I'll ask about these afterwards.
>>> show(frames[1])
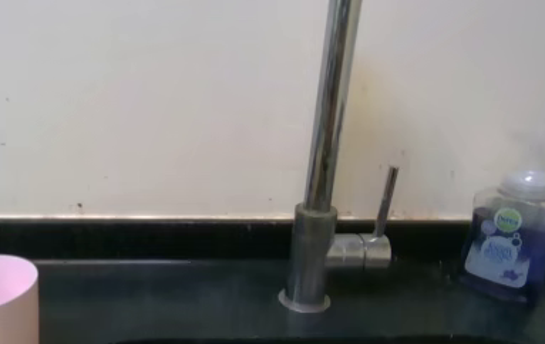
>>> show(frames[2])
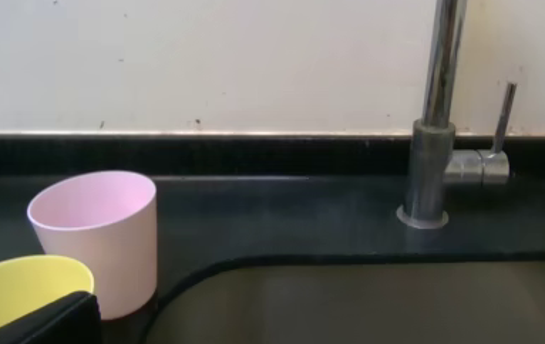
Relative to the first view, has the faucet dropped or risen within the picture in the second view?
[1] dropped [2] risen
[2]
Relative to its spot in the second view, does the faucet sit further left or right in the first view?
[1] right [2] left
[2]
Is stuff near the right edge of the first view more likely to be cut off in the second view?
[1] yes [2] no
[1]
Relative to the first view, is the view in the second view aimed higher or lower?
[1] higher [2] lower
[2]
